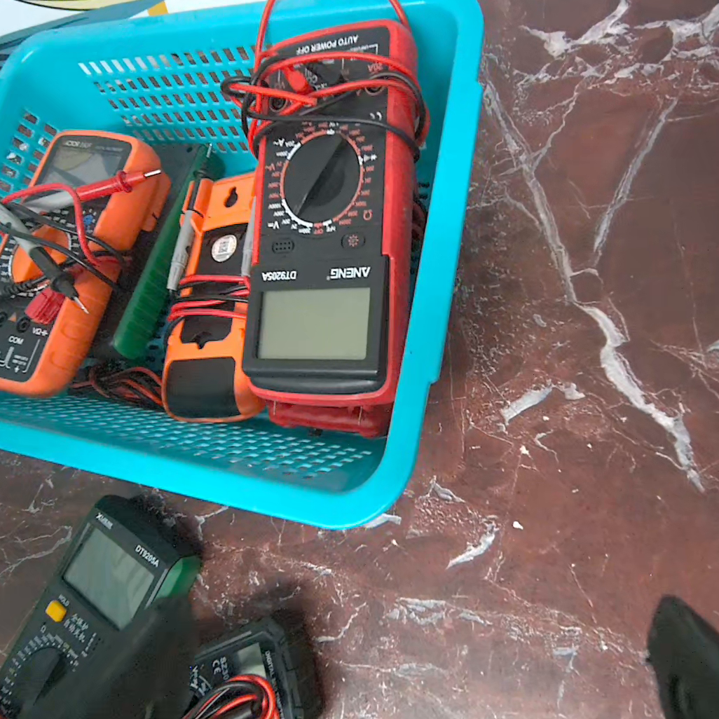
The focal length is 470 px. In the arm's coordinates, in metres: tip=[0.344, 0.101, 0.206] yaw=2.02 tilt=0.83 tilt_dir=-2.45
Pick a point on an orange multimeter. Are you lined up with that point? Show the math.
Orange multimeter: at (207, 387)
Going straight down, the gripper lands at: (501, 561)
Gap right in the picture ≈ -0.173 m
Gap up in the picture ≈ 0.093 m
Picture right, in the arm's axes = (cos(yaw), sin(yaw)) = (cos(2.02), sin(2.02)) = (-0.434, 0.901)
Picture up, in the arm's axes = (-sin(yaw), cos(yaw)) = (-0.901, -0.434)
Move = gap right × picture right + gap up × picture up = -0.173 × (-0.434, 0.901) + 0.093 × (-0.901, -0.434) = (-0.009, -0.196) m
New position = tip + move = (0.344, 0.101) + (-0.009, -0.196) = (0.335, -0.095) m
Distance to move = √((-0.009)² + (-0.196)²) = 0.196 m
Lined up (within 0.02 m)? 0.196 ≥ 0.02, so no
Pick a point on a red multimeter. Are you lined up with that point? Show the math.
Red multimeter: at (329, 306)
Going straight down, the gripper lands at: (501, 561)
Gap right in the picture ≈ -0.070 m
Gap up in the picture ≈ 0.113 m
Picture right, in the arm's axes = (cos(yaw), sin(yaw)) = (cos(2.02), sin(2.02)) = (-0.434, 0.901)
Picture up, in the arm's axes = (-sin(yaw), cos(yaw)) = (-0.901, -0.434)
Move = gap right × picture right + gap up × picture up = -0.070 × (-0.434, 0.901) + 0.113 × (-0.901, -0.434) = (-0.071, -0.112) m
New position = tip + move = (0.344, 0.101) + (-0.071, -0.112) = (0.273, -0.011) m
Distance to move = √((-0.071)² + (-0.112)²) = 0.133 m
Lined up (within 0.02 m)? 0.133 ≥ 0.02, so no
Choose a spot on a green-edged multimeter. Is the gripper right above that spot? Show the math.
Green-edged multimeter: at (127, 563)
Going straight down, the gripper lands at: (501, 561)
Gap right in the picture ≈ -0.236 m
Gap up in the picture ≈ -0.005 m
Picture right, in the arm's axes = (cos(yaw), sin(yaw)) = (cos(2.02), sin(2.02)) = (-0.434, 0.901)
Picture up, in the arm's axes = (-sin(yaw), cos(yaw)) = (-0.901, -0.434)
Move = gap right × picture right + gap up × picture up = -0.236 × (-0.434, 0.901) + (-0.005) × (-0.901, -0.434) = (0.107, -0.210) m
New position = tip + move = (0.344, 0.101) + (0.107, -0.210) = (0.451, -0.109) m
Distance to move = √(0.107² + (-0.210)²) = 0.236 m
Lined up (within 0.02 m)? 0.236 ≥ 0.02, so no
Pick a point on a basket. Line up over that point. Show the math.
Basket: at (132, 75)
Going straight down, the gripper lands at: (501, 561)
Gap right in the picture ≈ -0.237 m
Gap up in the picture ≈ 0.303 m
Picture right, in the arm's axes = (cos(yaw), sin(yaw)) = (cos(2.02), sin(2.02)) = (-0.434, 0.901)
Picture up, in the arm's axes = (-sin(yaw), cos(yaw)) = (-0.901, -0.434)
Move = gap right × picture right + gap up × picture up = -0.237 × (-0.434, 0.901) + 0.303 × (-0.901, -0.434) = (-0.170, -0.345) m
New position = tip + move = (0.344, 0.101) + (-0.170, -0.345) = (0.174, -0.244) m
Distance to move = √((-0.170)² + (-0.345)²) = 0.385 m
Lined up to begin with (within 0.02 m)? 0.385 ≥ 0.02, so no
